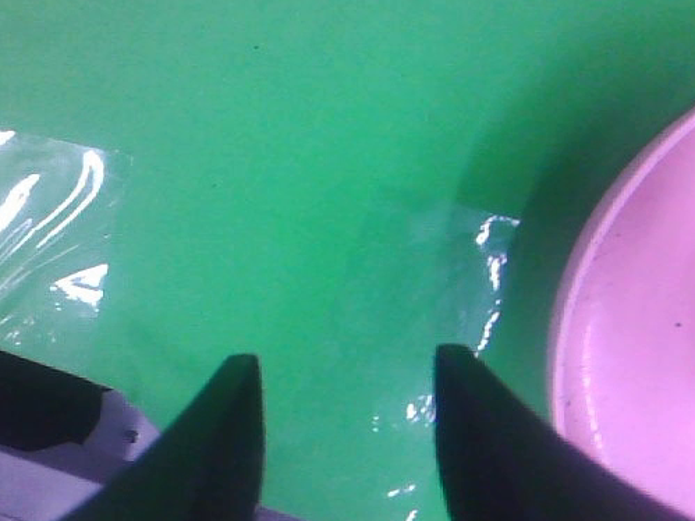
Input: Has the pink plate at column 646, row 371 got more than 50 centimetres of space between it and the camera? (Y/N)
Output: N
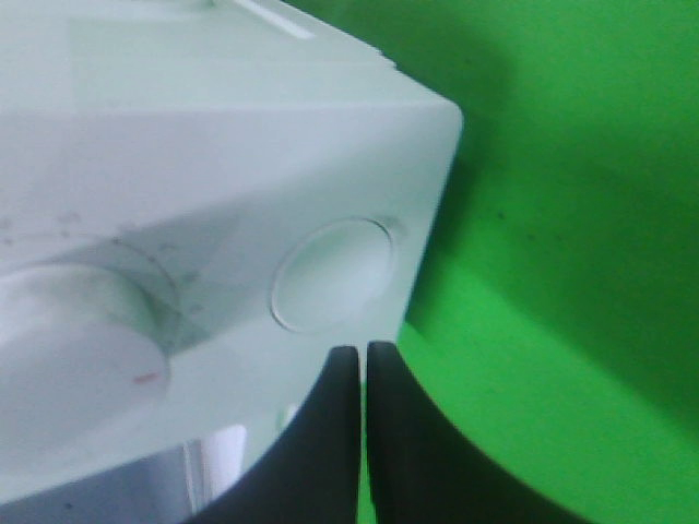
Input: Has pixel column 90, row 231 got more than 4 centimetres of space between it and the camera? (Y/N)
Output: Y
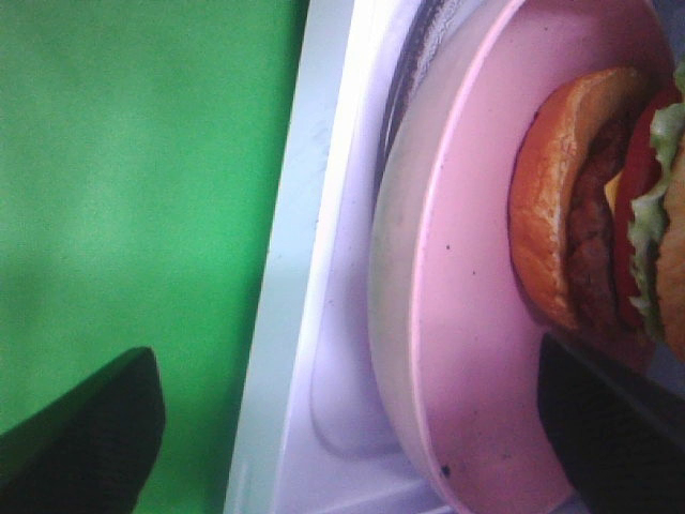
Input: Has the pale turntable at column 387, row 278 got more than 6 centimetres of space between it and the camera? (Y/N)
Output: Y
